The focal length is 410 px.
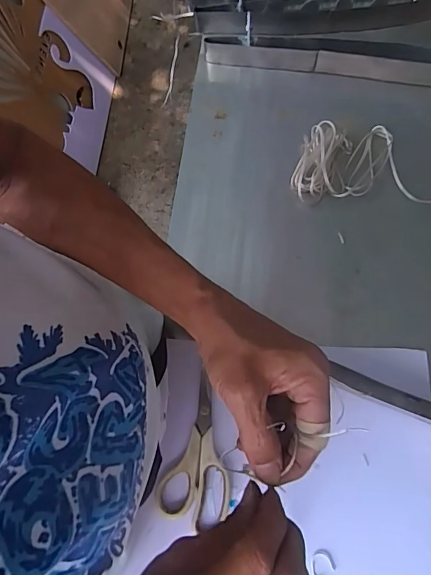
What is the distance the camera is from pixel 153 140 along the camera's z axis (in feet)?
4.811

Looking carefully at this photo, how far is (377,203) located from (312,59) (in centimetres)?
23.6

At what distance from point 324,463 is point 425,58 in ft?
1.754

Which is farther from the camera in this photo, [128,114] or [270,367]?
[128,114]

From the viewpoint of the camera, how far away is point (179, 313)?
1.025 ft

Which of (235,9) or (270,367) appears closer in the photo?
(270,367)

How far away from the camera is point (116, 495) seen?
299 mm

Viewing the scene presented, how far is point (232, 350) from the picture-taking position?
27.6cm

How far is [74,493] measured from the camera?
271mm

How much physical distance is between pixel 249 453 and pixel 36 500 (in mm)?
126

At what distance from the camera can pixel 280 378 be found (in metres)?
0.277

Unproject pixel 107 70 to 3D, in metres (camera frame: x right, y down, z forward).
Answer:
(-0.414, -0.832, 1.494)

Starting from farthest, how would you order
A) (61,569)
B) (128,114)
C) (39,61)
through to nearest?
(128,114), (39,61), (61,569)

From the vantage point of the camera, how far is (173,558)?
26.7cm

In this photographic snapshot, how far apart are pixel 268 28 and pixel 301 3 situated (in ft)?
0.197

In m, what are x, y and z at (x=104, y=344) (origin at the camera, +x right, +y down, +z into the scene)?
(-0.080, 0.039, 0.306)

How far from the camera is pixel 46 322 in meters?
0.285

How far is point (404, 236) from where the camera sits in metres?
0.515

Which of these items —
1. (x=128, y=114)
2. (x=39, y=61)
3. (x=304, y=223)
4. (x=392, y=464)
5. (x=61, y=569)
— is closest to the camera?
(x=61, y=569)

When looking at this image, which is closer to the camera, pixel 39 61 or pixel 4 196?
pixel 4 196

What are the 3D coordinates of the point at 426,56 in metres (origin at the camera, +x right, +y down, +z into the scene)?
(0.291, -0.319, 0.524)

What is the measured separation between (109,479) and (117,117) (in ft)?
4.864

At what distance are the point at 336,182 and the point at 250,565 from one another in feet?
1.433
